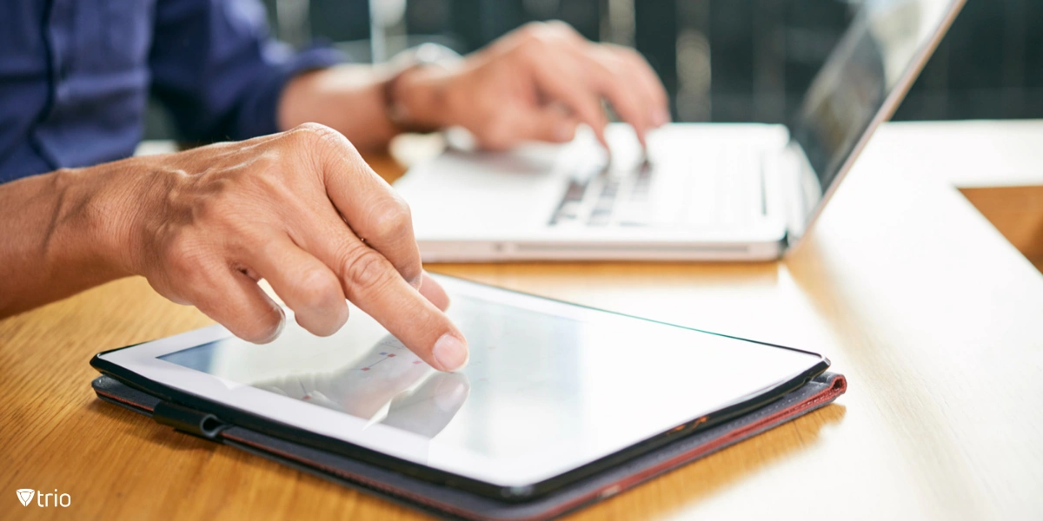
Along the camera's viewing axis, the laptop keyboard @ x=667, y=194 is 26 inches out.
At its longest, the tablet @ x=488, y=406 measures roughly 10 inches.
